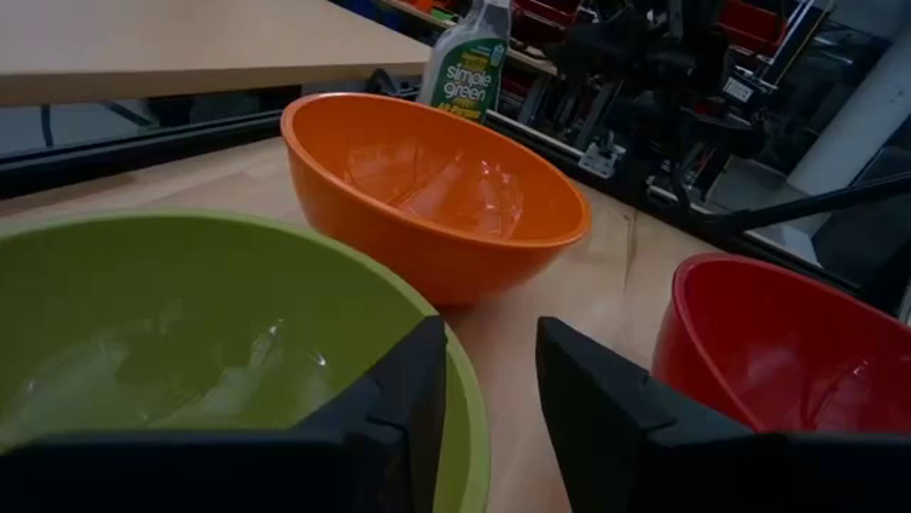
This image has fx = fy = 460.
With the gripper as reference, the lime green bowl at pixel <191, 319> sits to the left.
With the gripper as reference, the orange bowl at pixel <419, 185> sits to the left.
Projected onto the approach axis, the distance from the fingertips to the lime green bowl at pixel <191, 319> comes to 9.2 centimetres.
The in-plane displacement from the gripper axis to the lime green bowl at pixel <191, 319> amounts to 13.4 centimetres to the left and 4.2 centimetres down.
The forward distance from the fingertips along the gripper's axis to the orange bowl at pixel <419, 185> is 32.0 centimetres.
